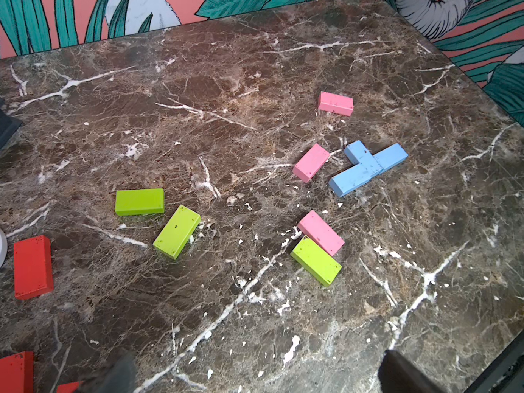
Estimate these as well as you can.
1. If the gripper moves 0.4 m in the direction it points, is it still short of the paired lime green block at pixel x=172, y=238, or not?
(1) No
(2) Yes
1
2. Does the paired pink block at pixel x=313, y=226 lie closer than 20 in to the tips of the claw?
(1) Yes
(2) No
1
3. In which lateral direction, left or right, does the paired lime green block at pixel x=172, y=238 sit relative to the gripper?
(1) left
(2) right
1
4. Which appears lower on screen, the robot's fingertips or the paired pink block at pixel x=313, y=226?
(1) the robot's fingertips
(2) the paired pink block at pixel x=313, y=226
1
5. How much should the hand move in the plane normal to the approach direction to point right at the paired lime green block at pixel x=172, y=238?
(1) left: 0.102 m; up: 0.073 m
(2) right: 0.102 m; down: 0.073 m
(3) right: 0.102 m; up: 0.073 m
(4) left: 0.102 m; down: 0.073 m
4
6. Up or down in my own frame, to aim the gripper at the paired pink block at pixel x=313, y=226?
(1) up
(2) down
2
